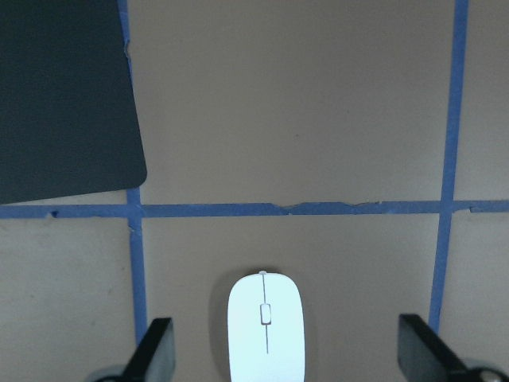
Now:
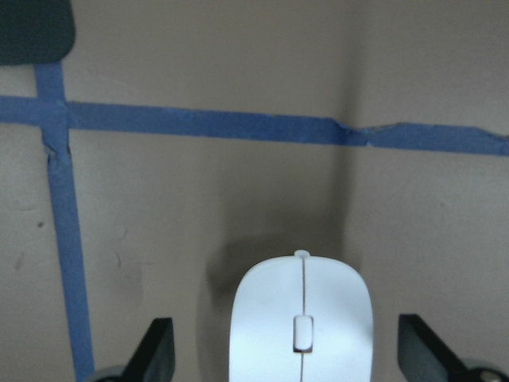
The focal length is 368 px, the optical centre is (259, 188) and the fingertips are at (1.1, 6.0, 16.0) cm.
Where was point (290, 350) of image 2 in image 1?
[259, 323]
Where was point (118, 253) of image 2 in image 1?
[164, 282]
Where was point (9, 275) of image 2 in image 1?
[104, 298]
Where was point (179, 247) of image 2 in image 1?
[198, 275]
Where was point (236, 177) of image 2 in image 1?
[226, 235]
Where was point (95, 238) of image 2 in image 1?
[153, 274]
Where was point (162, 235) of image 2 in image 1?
[189, 269]
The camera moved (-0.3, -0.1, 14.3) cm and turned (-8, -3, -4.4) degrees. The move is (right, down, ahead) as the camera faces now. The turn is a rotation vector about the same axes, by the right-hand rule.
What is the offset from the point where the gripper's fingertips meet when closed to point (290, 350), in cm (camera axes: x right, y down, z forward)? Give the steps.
Match in image 1: (259, 323)
Lens distortion: small
With the camera's turn undone = (259, 323) rotated by (8, 3, 4.4) degrees = (270, 268)
Parallax in y = 268 − 350 = -82 px
Pixels from centre = 268 − 188 = 80 px
Depth = (focal length × move down − pixels from centre × move ahead) ÷ parallax = (368 × (-0.1) − 80 × 14.3) ÷ (-82) = (-36.8 − 1144) ÷ (-82) = -1180.8 ÷ (-82) = 14.4 cm
Right of the camera = (x − centre x) × depth ÷ focal length = (290 − 259) × 14.4 ÷ 368 = 1.2 cm
Down from the camera = (y − centre y) × depth ÷ focal length = (350 − 188) × 14.4 ÷ 368 = 6.3 cm
Offset = (right, down, depth) − fingertips = (1.2, 6.3, 14.4) − (1.1, 6.0, 16.0) = (0.1, 0.3, -1.6) cm
If I closed now, would that point be between the fingertips? yes
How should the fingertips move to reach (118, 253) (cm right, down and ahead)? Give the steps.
Match in image 1: (164, 282)
Lens distortion: small
With the camera's turn undone = (164, 282) rotated by (8, 3, 4.4) degrees = (182, 222)
Parallax in x = 182 − 118 = 64 px
Pixels from centre = 182 − 259 = -77 px
Depth = (focal length × move right − pixels from centre × move ahead) ÷ parallax = (368 × (-0.3) − (-77) × 14.3) ÷ 64 = (-110.4 − (-1101.1)) ÷ 64 = 990.7 ÷ 64 = 15.5 cm
Right of the camera = (x − centre x) × depth ÷ focal length = (118 − 259) × 15.5 ÷ 368 = -5.9 cm
Down from the camera = (y − centre y) × depth ÷ focal length = (253 − 188) × 15.5 ÷ 368 = 2.7 cm
Offset = (right, down, depth) − fingertips = (-5.9, 2.7, 15.5) − (1.1, 6.0, 16.0) = (-7.0, -3.3, -0.5) cm
If I closed now, would that point be between the fingertips? no
